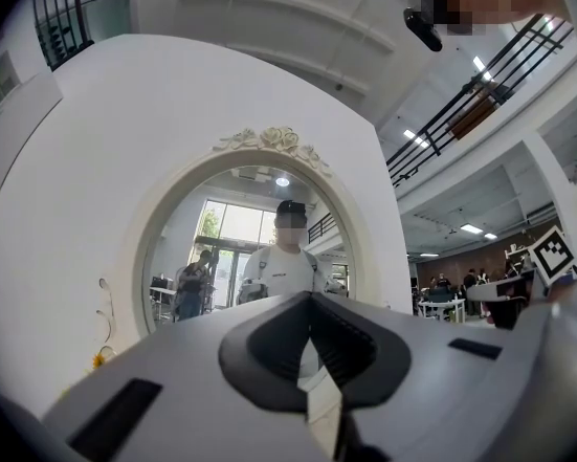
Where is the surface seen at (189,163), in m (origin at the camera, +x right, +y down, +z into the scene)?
(-0.221, -0.142, 0.304)

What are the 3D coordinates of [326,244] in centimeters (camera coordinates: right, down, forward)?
(9.0, 3.4, 37.3)

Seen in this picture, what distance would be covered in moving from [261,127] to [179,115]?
0.256 meters

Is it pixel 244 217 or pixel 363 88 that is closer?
pixel 244 217

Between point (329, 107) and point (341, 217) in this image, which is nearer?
point (341, 217)

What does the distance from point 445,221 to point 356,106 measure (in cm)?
404.6

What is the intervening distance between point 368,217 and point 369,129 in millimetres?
569

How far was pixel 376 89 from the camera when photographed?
2900mm

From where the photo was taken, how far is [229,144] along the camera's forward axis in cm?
33.9

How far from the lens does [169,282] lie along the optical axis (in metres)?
0.273

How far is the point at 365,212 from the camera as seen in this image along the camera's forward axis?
17.06 inches

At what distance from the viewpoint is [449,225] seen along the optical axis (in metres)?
2.941

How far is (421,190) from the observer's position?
75.47 inches

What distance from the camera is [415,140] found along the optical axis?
7.005 feet

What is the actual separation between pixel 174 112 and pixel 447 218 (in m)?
4.721

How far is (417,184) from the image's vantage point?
6.361 feet

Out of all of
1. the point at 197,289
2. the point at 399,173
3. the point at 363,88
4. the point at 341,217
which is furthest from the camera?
the point at 363,88

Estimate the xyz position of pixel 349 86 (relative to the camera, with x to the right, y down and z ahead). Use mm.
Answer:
(1566, -3933, 3086)

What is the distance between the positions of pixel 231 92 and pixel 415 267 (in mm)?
6688

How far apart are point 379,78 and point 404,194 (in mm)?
3565

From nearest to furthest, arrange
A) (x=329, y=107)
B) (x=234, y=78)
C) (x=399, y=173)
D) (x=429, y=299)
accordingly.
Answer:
(x=234, y=78) → (x=329, y=107) → (x=399, y=173) → (x=429, y=299)

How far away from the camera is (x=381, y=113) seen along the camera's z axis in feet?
9.584

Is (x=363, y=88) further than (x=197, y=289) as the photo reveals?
Yes
